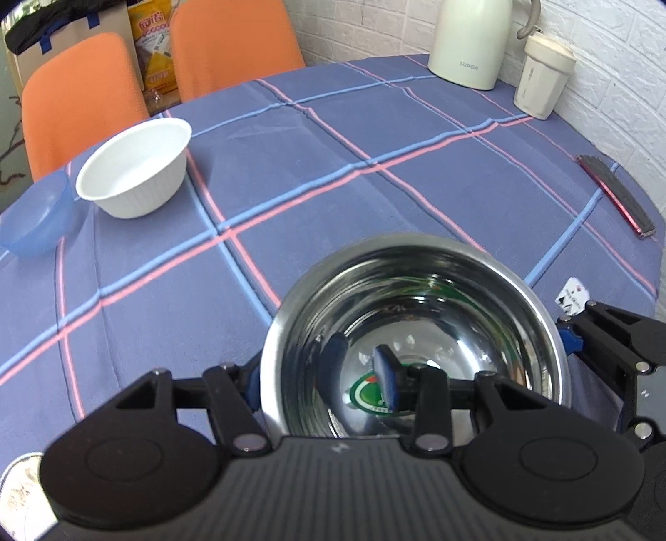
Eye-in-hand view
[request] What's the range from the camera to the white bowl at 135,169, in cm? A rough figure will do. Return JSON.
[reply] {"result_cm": 24}
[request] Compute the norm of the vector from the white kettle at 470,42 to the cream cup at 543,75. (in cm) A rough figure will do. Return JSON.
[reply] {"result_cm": 13}
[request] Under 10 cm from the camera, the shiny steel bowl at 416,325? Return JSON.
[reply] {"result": false}
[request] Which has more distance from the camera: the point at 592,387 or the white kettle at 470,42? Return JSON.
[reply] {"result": "white kettle at 470,42"}
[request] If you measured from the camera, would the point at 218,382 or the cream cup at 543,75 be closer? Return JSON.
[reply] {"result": "point at 218,382"}
